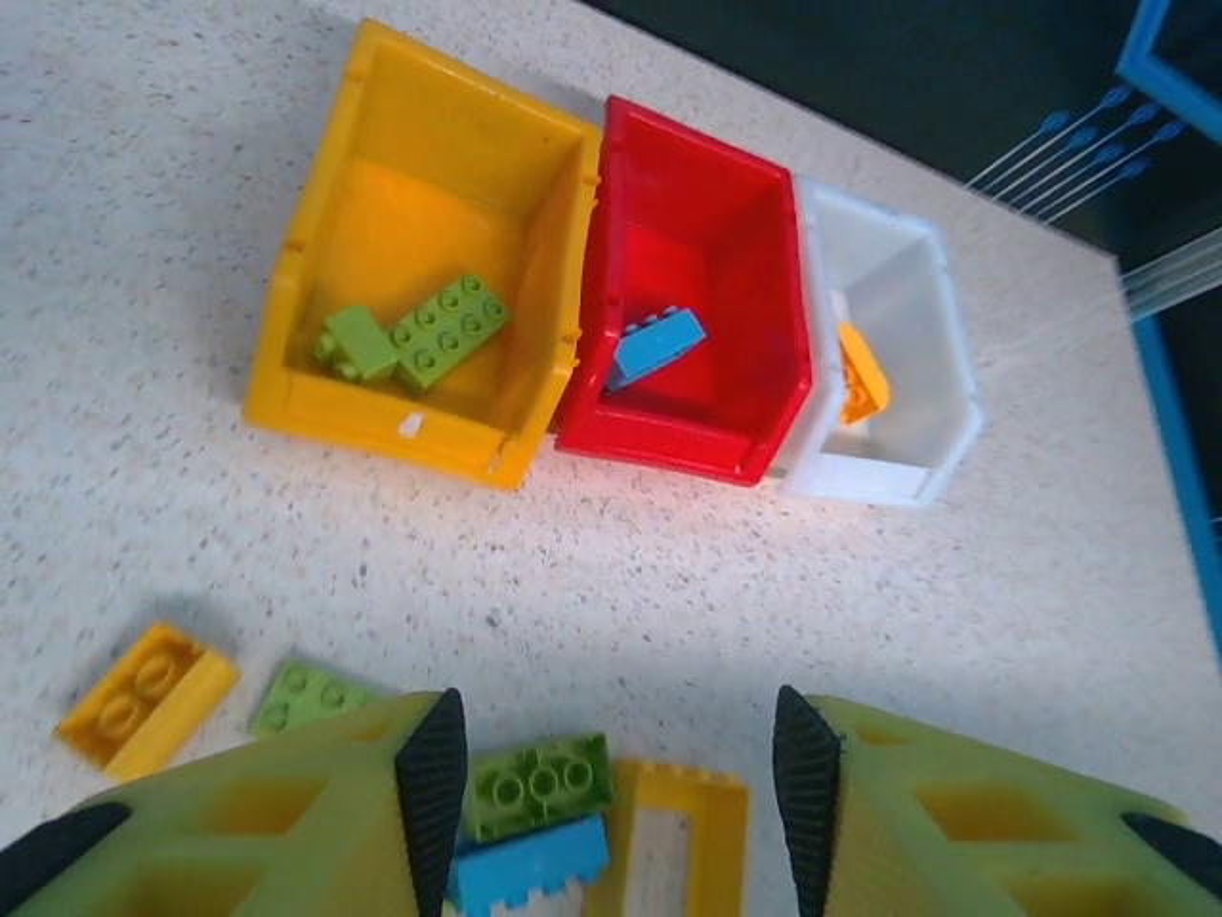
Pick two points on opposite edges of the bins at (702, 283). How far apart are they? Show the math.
True span: about 18.3 cm
Edges: (672, 468), (725, 144)
Span in pixels = sqrt((725 - 672)^2 + (468 - 144)^2) = 328 px
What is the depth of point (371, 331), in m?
0.326
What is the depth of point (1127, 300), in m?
0.776
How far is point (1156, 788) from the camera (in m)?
0.537
